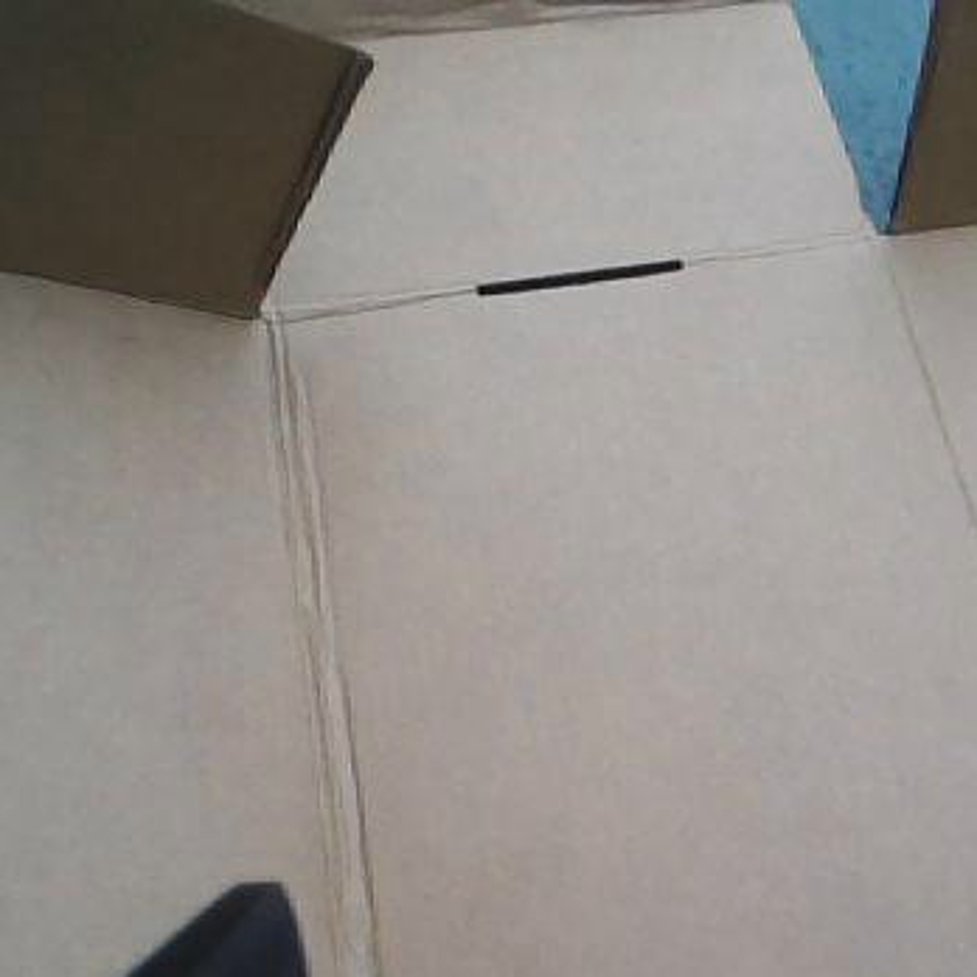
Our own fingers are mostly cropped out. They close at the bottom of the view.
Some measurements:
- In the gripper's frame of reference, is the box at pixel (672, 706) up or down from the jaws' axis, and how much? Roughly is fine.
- down by 8 cm
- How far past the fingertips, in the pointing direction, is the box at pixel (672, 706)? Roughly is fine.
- around 22 cm
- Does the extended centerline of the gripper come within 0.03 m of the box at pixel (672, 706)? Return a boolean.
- false
